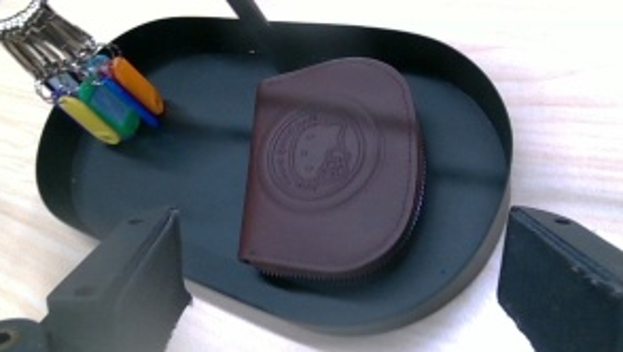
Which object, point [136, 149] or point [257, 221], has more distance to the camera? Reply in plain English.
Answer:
Point [136, 149].
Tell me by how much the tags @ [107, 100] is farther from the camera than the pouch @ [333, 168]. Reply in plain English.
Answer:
The gap is 7.2 cm.
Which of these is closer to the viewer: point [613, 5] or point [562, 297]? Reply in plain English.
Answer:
I'd say point [562, 297].
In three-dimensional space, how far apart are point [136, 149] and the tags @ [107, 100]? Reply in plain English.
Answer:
Approximately 3.8 cm.
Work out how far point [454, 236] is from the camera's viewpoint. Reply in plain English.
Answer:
Point [454, 236] sits about 20.9 cm away.
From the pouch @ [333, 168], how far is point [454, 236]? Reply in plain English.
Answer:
Estimated: 6.3 cm.
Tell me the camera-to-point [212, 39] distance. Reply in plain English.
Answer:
Point [212, 39] sits about 31.8 cm away.
